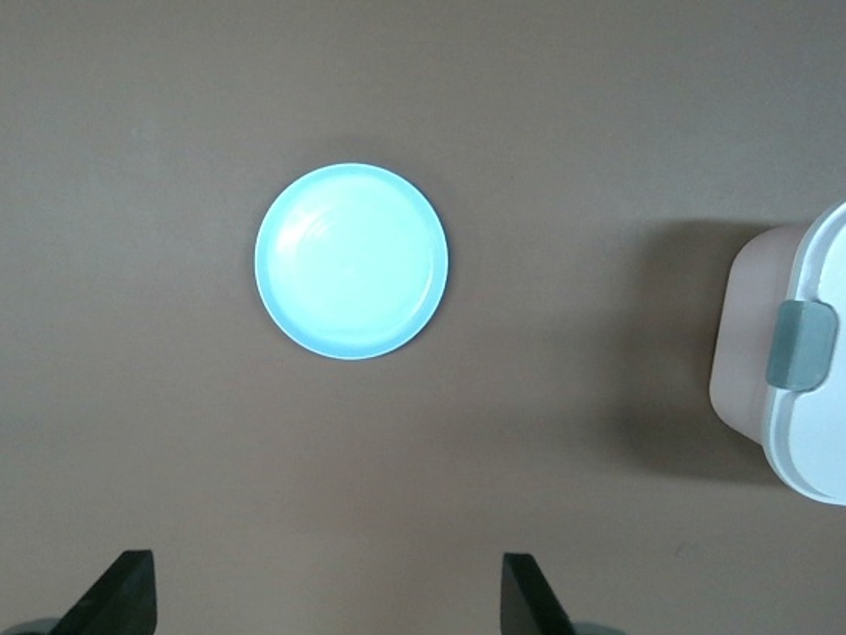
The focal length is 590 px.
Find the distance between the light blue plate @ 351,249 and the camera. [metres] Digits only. 0.573
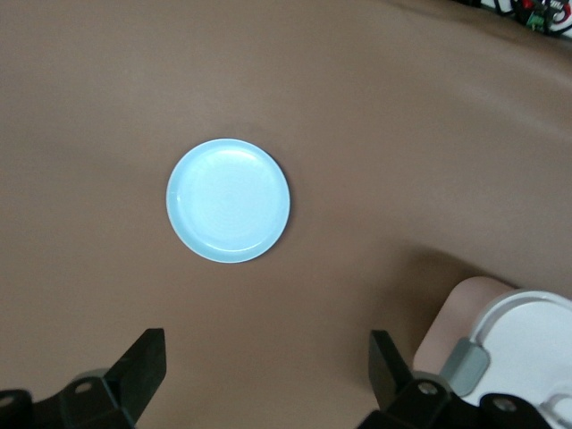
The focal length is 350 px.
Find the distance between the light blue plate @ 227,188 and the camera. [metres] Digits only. 0.524
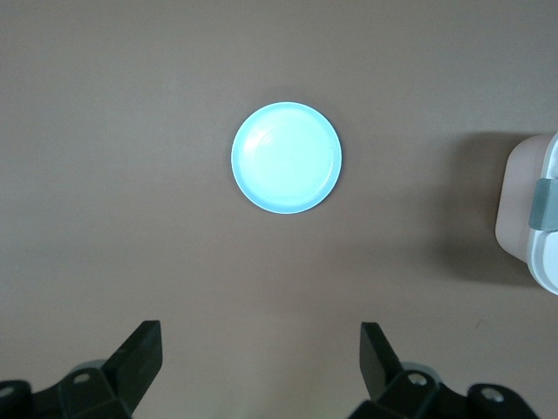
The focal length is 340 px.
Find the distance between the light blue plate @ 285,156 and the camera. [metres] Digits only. 0.579
